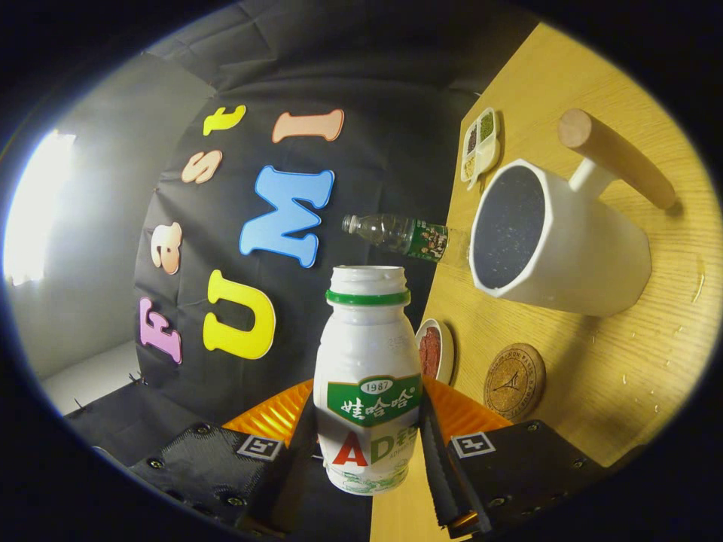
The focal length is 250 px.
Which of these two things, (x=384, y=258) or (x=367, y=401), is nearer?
(x=367, y=401)

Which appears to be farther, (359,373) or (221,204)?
(221,204)

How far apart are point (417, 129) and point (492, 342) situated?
0.81 m

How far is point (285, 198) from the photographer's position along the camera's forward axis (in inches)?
30.31

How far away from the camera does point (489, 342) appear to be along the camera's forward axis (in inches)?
10.82

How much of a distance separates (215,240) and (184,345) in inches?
21.13

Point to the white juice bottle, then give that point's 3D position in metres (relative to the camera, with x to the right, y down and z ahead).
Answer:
(369, 376), at (0.003, 0.049, 0.092)

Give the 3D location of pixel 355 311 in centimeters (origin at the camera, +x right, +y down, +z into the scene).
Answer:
(-0.2, 1.9, 10.0)

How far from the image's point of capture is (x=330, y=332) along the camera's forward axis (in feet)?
0.34

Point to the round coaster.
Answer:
(514, 381)

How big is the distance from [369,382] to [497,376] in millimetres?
219

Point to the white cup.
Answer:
(553, 242)

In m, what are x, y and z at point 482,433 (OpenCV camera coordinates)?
(0.042, 0.065, 0.060)

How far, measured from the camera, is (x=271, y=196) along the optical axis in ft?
2.54

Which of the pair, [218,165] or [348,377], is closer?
[348,377]

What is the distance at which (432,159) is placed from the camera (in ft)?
2.36

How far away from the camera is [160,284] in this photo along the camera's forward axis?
83.2 cm

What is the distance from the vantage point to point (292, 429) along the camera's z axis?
0.250ft

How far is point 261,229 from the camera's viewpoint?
2.559ft

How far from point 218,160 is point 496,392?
1.15 meters
